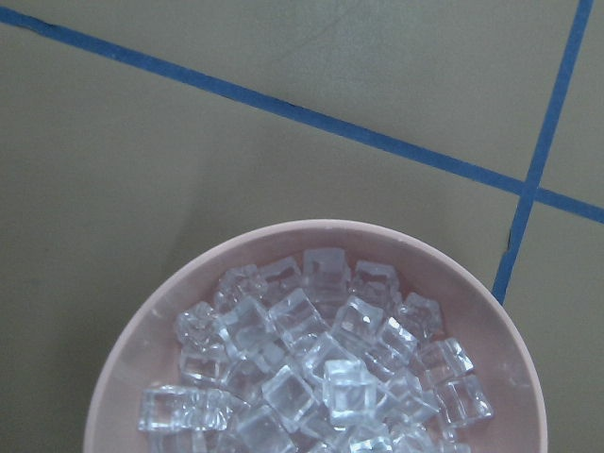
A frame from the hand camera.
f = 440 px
* **direct distance the pink bowl located at [156, 315]–point [347, 208]:** 14.5 cm
* **less depth (point [247, 49] vs the pink bowl located at [156, 315]):** The pink bowl located at [156, 315]
* **point [330, 360] depth (from camera):** 21.9 cm
